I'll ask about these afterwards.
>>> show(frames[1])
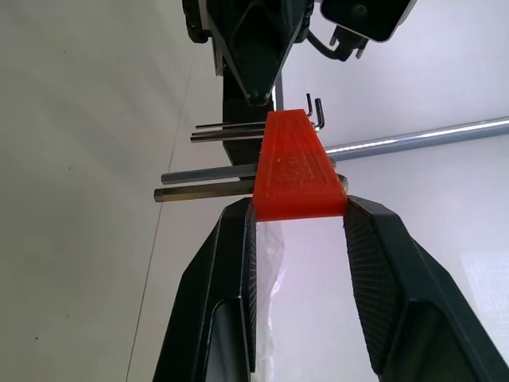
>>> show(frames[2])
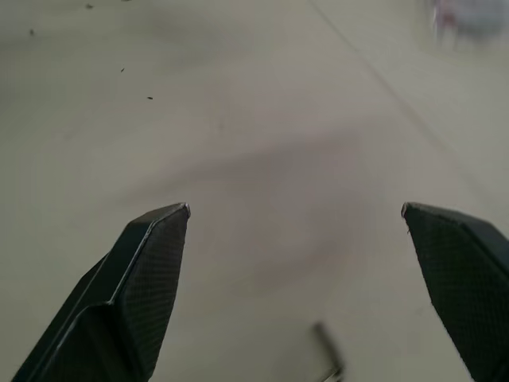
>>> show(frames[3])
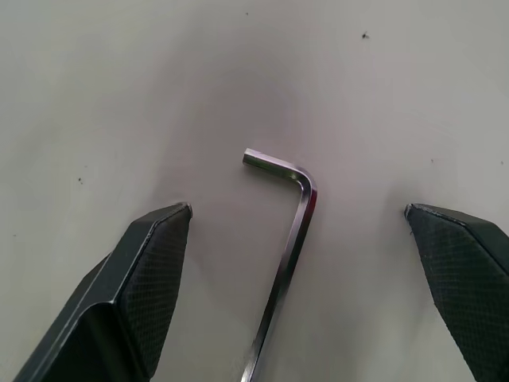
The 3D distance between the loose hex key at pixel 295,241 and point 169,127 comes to 6 cm.
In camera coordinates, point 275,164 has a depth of 11 cm.
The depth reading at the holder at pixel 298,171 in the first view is 10 cm.
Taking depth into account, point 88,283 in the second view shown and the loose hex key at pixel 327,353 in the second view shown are 11 cm apart.
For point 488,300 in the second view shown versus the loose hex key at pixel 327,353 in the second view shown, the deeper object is the loose hex key at pixel 327,353 in the second view shown.
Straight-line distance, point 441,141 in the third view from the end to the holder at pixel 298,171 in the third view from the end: 82 cm.
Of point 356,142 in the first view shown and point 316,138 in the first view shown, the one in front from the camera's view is point 316,138 in the first view shown.
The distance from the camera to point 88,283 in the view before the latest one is 6 cm.
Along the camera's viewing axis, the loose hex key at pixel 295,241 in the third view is 10 cm out.
